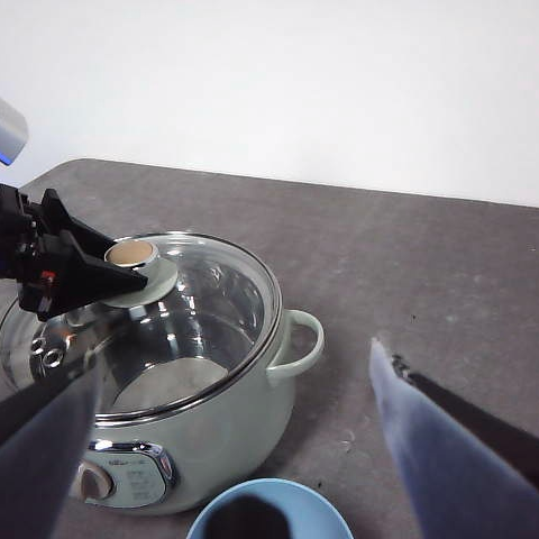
Measured in the wrist cam image, the steamer near x=208, y=437's vertical distance from the end effector's aim line is 170 millimeters down.
Along the tool axis, the lid near x=195, y=304 sits beyond the tool tip by 345 millimeters.
In the gripper's camera frame, the direction toward the plate near x=264, y=512 is down.
The side of the gripper that the steamer near x=208, y=437 is on is the left.
Compared with the jaws, the plate near x=264, y=512 is off to the right.
Measured along the approach axis, the fingertips are short of the plate near x=264, y=512 by 176 millimeters.
